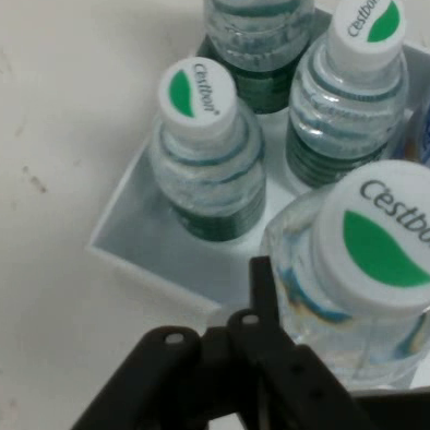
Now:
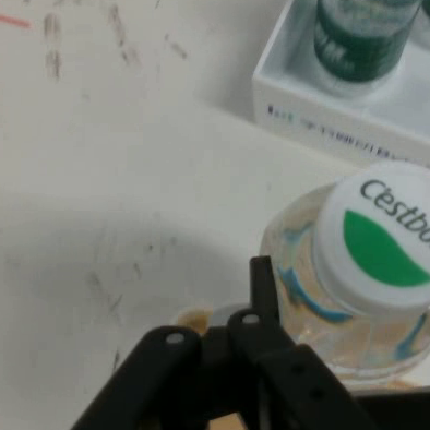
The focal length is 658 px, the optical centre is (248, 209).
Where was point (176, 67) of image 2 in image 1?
[33, 203]
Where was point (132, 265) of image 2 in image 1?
out of view
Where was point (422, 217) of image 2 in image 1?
moved
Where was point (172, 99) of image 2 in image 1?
[26, 239]
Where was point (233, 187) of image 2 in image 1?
[81, 342]
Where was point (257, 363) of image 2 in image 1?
on the gripper
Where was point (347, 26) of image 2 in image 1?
[181, 207]
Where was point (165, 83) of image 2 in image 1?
[19, 221]
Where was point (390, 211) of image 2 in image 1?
moved
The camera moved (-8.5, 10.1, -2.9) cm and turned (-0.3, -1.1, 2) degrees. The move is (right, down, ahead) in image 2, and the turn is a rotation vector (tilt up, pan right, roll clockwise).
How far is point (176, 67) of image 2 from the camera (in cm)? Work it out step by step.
Match in image 1: (33, 203)
Lens distortion: small
With the camera's turn undone = (33, 203) rotated by (0.3, 1.1, -2) degrees = (47, 207)
Disparity in y = 207 − 67 = 140 px
Pixels from centre = 207 − 209 = -2 px
Depth = (focal length × move down − pixels from centre × move ahead) ÷ disparity = (658 × 10.1 − (-2) × (-2.9)) ÷ 140 = (6645.8 − 5.8) ÷ 140 = 6640 ÷ 140 = 47.4 cm
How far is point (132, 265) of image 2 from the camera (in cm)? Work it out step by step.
Match in image 1: out of view, so can't triangulate
Estimated depth ≈ 44.4 cm
